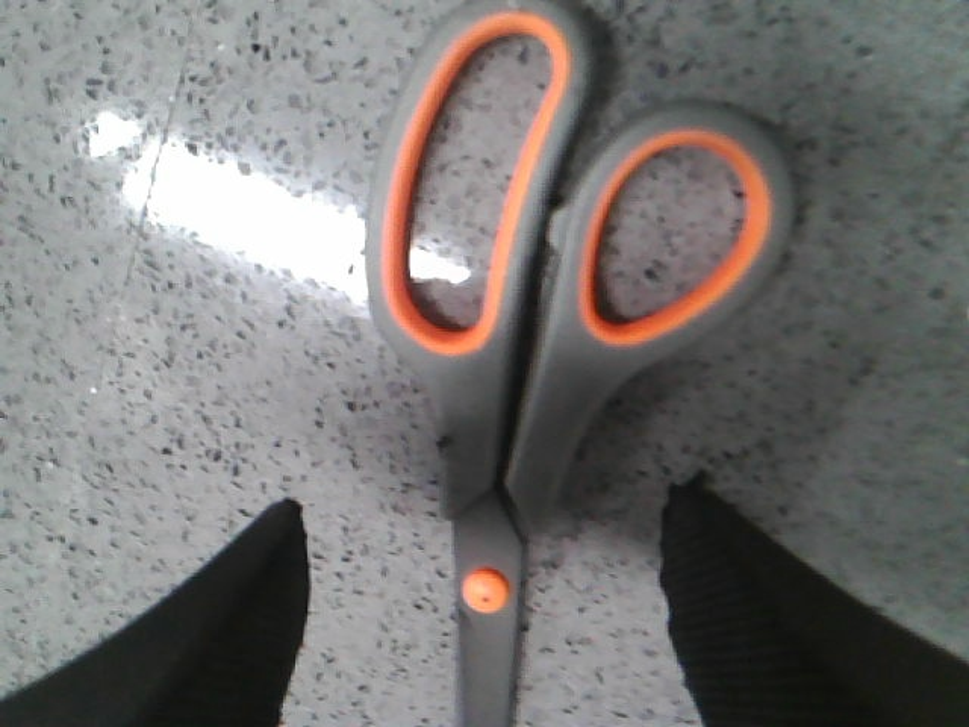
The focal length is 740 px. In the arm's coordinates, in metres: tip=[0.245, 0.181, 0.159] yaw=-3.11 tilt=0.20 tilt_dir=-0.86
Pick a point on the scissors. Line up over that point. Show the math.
Scissors: at (523, 326)
Spot straight below the gripper: (516, 459)
Offset right in the image ≈ 0.002 m
Offset up in the image ≈ 0.029 m
Image right, in the arm's axes = (cos(yaw), sin(yaw)) = (cos(-3.11), sin(-3.11)) = (-1.000, -0.032)
Image up, in the arm's axes = (-sin(yaw), cos(yaw)) = (0.032, -1.000)
Move = offset right × image right + offset up × image up = 0.002 × (-1.000, -0.032) + 0.029 × (0.032, -1.000) = (-0.001, -0.029) m
Goal = tip + move = (0.245, 0.181) + (-0.001, -0.029) = (0.244, 0.152) m
Distance to move = √((-0.001)² + (-0.029)²) = 0.029 m
Lined up before the move (within 0.02 m)? 0.029 ≥ 0.02, so no
